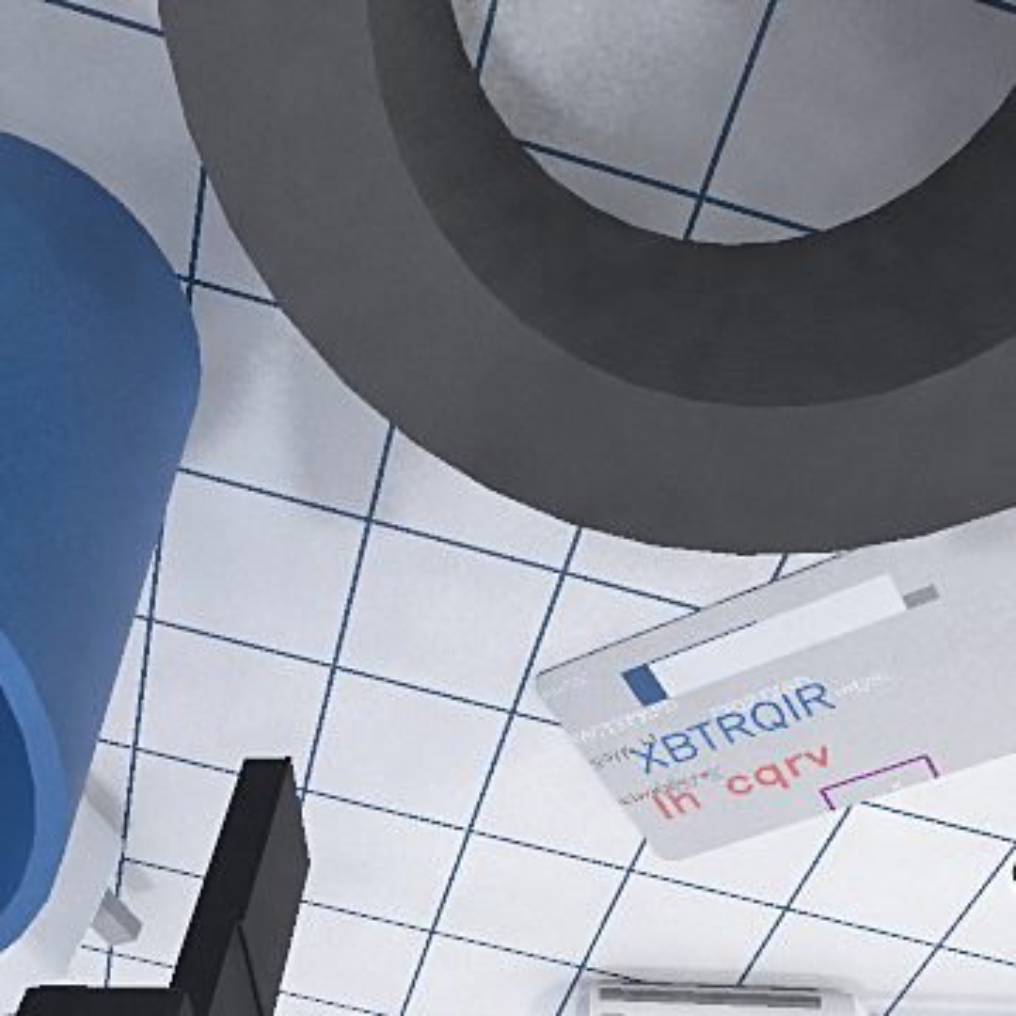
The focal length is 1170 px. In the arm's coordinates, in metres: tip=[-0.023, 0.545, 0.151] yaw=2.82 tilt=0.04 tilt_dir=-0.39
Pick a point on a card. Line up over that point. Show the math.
Card: pixel (828, 687)
Where the gripper would land: (654, 539)
Offset right in the image ≈ 0.031 m
Offset up in the image ≈ -0.031 m
Image right, in the arm's axes = (cos(yaw), sin(yaw)) = (cos(2.82), sin(2.82)) = (-0.949, 0.316)
Image up, in the arm's axes = (-sin(yaw), cos(yaw)) = (-0.316, -0.949)
Move = offset right × image right + offset up × image up = 0.031 × (-0.949, 0.316) + (-0.031) × (-0.316, -0.949) = (-0.020, 0.039) m
Goal = tip + move = (-0.023, 0.545) + (-0.020, 0.039) = (-0.043, 0.584) m
Distance to move = √((-0.020)² + 0.039²) = 0.044 m
Lined up to begin with (within 0.02 m)? 0.044 ≥ 0.02, so no
